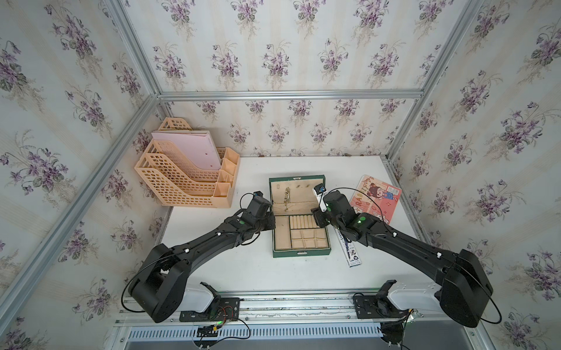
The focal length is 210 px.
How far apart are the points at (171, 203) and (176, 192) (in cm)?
10.4
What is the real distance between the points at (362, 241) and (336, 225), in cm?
9.5
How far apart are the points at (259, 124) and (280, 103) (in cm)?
16.3
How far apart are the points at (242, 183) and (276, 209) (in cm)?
27.6
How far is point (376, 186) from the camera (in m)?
1.097
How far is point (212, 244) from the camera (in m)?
0.516
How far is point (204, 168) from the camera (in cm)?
105.2
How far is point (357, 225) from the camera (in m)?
0.586
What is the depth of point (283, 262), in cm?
85.1
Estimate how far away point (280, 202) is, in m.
0.915
